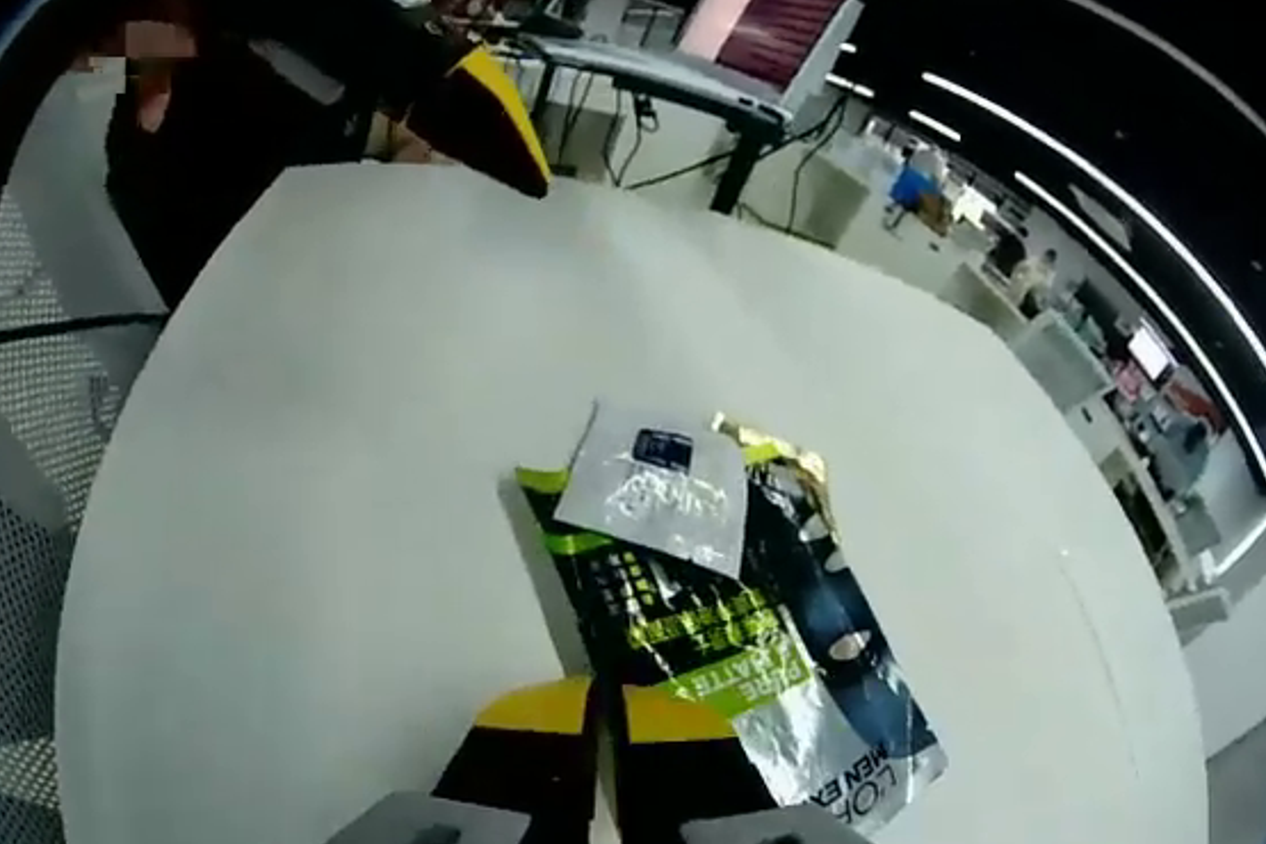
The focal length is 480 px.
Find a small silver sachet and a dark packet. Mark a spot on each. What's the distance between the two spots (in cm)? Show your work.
Small silver sachet: at (648, 496), depth ≈ 16.4 cm
Dark packet: at (833, 605), depth ≈ 15.7 cm
Gap in the image plane ≈ 8.0 cm
Depth gap = 16.4 − 15.7 = 0.7 cm
Straight-line distance = √(gap in the image plane² + depth gap²) = √(8.0² + 0.7²) = 8.0 cm
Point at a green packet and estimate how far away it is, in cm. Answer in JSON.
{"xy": [680, 614], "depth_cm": 13.9}
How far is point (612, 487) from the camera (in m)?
0.16
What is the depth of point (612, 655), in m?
0.13
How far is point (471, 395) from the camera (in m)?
0.18
